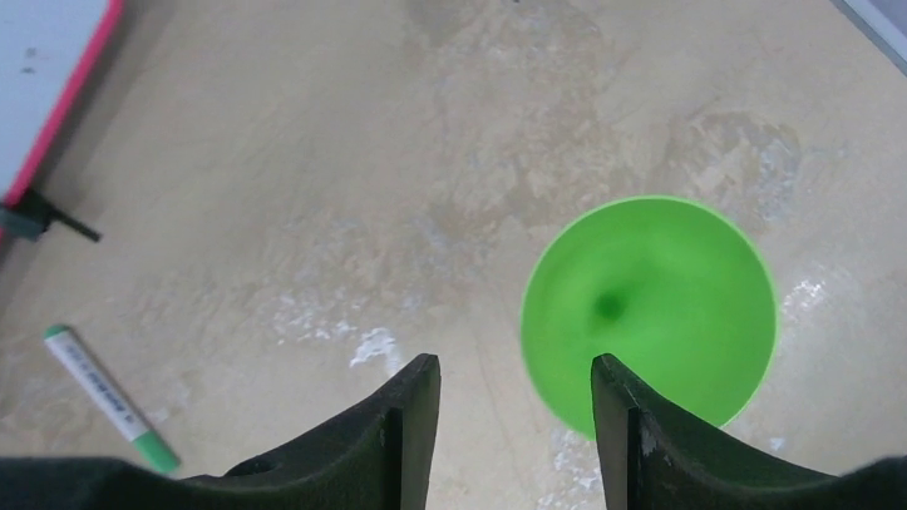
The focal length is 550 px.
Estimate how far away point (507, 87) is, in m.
0.336
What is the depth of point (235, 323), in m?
0.354
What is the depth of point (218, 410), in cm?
35.8
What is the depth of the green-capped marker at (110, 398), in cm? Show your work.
Actual size: about 12.2 cm
Opposite edges: (50, 328), (171, 470)
Apparent size = sqrt((171 - 50)^2 + (470 - 328)^2) = 187 px
Depth = focal length * actual size / apparent size = 550 * 12.2 / 187 = 35.9 cm
